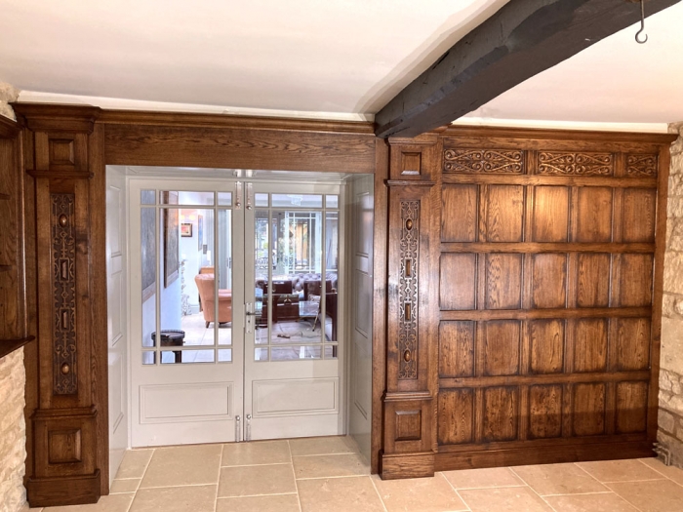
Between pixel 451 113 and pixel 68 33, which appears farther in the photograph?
pixel 451 113

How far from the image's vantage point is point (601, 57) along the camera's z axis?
2270 millimetres

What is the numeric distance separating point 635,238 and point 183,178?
11.3 feet

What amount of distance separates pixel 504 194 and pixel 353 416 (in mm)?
2095

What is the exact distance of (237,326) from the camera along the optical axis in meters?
3.99

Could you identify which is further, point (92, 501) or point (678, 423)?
point (678, 423)

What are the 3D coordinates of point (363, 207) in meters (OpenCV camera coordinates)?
(0.16, -0.36, 3.72)

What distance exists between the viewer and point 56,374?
3.07 metres

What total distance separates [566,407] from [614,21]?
10.1ft

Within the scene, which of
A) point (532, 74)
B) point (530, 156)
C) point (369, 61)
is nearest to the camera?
point (532, 74)

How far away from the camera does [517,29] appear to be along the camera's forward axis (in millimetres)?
1620

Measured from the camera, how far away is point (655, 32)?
1991mm

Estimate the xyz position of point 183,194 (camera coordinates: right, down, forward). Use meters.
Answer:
(-1.21, -0.47, 3.82)

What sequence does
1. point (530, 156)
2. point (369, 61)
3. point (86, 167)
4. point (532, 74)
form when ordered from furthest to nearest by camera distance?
point (530, 156) → point (86, 167) → point (369, 61) → point (532, 74)

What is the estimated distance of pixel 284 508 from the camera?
3023 millimetres

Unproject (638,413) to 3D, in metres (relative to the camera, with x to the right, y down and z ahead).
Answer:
(2.29, 1.21, 3.83)

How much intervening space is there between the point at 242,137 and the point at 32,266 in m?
1.51

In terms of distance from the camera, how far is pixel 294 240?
4031 mm

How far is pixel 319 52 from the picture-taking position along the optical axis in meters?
2.23

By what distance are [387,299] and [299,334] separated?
1036mm

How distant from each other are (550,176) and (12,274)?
11.8ft

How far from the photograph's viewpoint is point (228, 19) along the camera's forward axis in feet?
6.22

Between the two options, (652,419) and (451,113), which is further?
(652,419)
